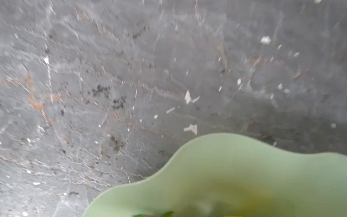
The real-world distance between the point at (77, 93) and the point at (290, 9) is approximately 19 cm.
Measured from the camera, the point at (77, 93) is 20 cm away.
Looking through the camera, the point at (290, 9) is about 23 cm away.
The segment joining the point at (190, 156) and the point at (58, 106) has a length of 13 cm.
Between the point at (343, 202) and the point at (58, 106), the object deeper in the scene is the point at (58, 106).
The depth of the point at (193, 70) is 21 cm.
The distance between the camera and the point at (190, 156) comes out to 14 cm.
